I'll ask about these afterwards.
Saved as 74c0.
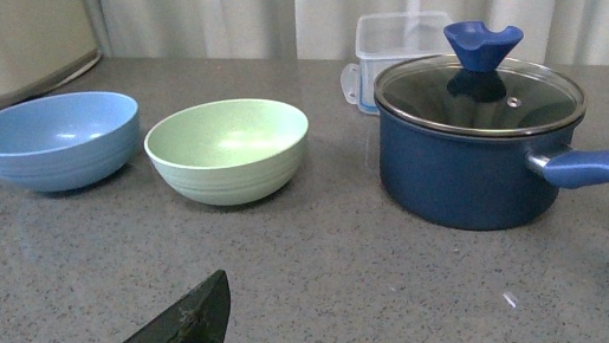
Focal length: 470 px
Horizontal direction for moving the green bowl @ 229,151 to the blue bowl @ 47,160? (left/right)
Left
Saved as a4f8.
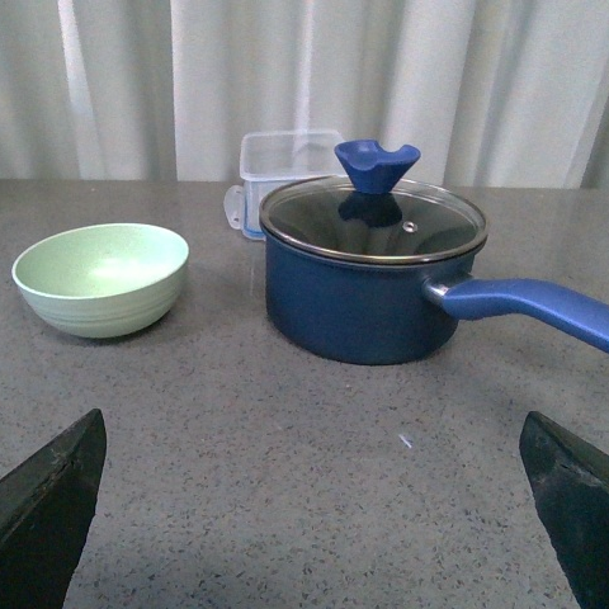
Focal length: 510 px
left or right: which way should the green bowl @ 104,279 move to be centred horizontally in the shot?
Right
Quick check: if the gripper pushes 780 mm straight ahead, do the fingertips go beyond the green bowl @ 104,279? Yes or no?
Yes
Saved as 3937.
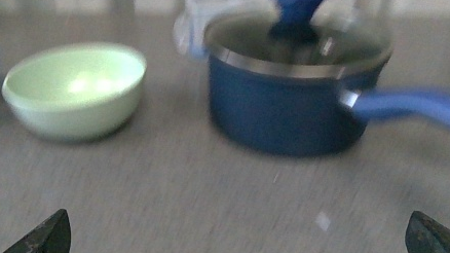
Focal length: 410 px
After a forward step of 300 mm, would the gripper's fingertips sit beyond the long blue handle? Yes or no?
Yes
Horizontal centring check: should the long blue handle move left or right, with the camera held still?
Left
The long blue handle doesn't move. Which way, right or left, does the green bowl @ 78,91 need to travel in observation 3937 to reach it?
Right
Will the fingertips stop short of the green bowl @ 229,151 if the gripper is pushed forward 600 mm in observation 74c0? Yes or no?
No
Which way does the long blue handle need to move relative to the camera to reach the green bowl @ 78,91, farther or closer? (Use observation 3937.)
Farther
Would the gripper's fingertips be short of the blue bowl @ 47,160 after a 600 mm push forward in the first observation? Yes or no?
No
